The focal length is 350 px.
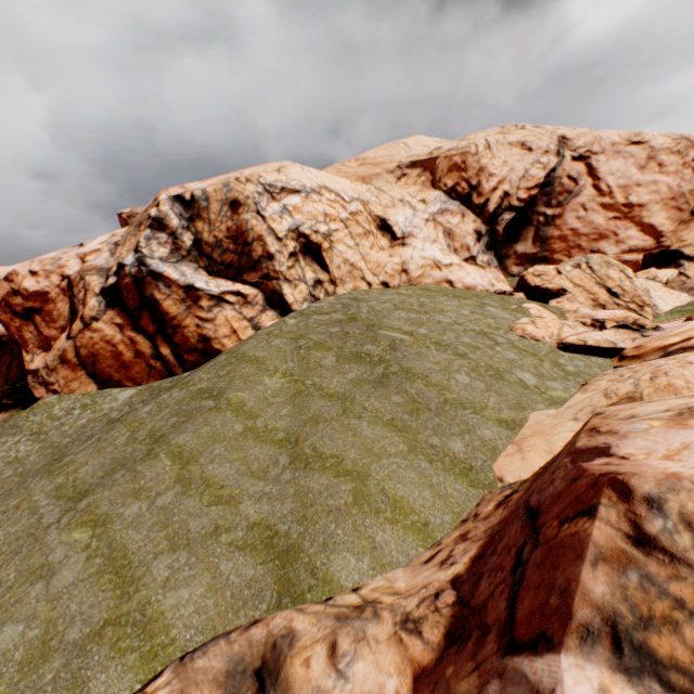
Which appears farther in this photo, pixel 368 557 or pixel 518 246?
pixel 518 246

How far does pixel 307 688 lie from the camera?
18.7ft

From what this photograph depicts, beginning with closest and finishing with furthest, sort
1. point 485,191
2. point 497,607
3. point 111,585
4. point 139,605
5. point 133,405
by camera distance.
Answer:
point 497,607 → point 139,605 → point 111,585 → point 133,405 → point 485,191

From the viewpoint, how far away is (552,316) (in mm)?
22781

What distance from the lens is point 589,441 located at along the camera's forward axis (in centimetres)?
561

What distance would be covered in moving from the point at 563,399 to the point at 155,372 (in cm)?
2589

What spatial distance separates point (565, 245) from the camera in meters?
36.1

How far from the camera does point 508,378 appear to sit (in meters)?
15.9

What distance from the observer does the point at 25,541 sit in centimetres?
1192

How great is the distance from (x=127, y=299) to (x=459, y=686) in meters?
28.2

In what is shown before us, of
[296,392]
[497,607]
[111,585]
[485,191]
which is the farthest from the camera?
[485,191]

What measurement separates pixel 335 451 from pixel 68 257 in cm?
2931

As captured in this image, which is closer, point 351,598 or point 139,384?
point 351,598

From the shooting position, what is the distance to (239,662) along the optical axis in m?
6.69

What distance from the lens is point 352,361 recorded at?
18.1 m

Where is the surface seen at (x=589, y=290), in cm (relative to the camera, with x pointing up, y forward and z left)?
(417, 2542, -1776)

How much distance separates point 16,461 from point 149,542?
17.2 meters

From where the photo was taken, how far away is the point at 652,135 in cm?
3509

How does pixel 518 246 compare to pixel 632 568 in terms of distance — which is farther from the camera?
pixel 518 246

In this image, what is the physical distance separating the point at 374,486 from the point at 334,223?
22493mm

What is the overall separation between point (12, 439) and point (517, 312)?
3472 cm

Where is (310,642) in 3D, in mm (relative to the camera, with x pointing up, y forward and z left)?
(-5292, 6215, 651)

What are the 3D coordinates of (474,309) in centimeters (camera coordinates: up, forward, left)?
(253, 2348, -862)
